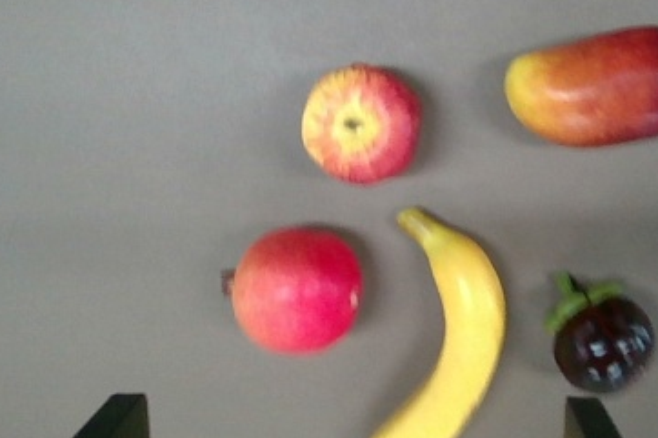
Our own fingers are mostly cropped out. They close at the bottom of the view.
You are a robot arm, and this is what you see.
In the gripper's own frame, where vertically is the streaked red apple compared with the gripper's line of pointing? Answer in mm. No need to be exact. 67 up
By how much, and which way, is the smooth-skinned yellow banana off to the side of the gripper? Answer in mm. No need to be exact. 40 right
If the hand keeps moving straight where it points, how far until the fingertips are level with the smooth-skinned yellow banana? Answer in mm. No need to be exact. 266
